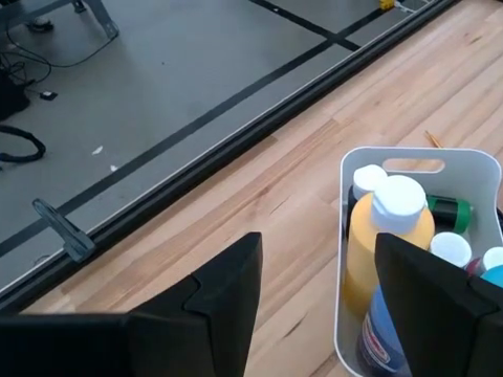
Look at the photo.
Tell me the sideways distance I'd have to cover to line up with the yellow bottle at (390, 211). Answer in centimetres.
Right by 4.2 cm.

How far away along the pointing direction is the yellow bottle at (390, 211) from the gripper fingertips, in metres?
0.067 m.

